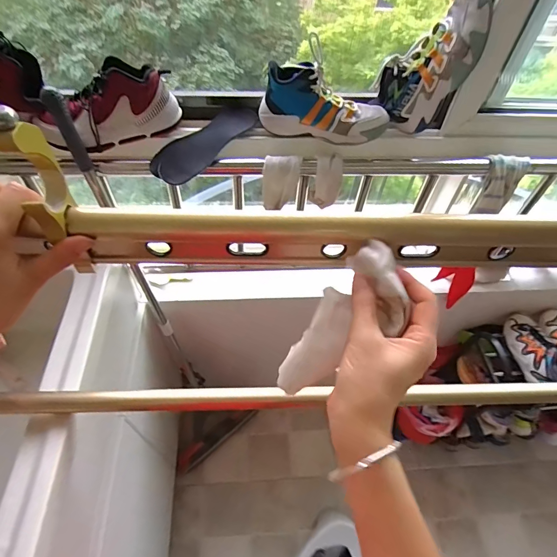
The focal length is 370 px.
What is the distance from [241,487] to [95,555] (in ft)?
2.370

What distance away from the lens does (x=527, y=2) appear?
0.603 m

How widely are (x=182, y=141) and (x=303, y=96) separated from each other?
23.9 centimetres

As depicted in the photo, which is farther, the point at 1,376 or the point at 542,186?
the point at 542,186

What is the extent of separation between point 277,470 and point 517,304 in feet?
3.055

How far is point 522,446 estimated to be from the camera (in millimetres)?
1342

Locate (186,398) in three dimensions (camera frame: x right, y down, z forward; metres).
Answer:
(-0.123, 0.162, 0.499)

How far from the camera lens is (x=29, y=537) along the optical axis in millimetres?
427

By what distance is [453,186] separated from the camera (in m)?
0.874

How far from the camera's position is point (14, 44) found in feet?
1.948

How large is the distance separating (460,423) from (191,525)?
3.035 ft

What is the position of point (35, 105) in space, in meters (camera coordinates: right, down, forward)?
(-0.409, -0.292, 0.626)

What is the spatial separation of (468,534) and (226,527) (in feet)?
2.642

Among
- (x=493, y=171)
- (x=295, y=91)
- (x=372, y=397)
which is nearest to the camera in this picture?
(x=372, y=397)

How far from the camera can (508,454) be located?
4.415 ft

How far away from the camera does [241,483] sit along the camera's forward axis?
1.260m

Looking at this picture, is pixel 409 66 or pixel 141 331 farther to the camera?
pixel 141 331

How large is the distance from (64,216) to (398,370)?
0.853ft

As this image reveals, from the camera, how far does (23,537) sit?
0.427m

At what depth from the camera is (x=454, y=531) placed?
1.269 meters

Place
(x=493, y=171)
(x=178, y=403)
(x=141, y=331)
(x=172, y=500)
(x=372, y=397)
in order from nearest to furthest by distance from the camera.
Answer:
(x=372, y=397) < (x=178, y=403) < (x=493, y=171) < (x=141, y=331) < (x=172, y=500)

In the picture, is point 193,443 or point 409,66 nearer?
point 409,66

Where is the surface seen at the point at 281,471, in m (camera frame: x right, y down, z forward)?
(0.009, 0.661, 1.271)
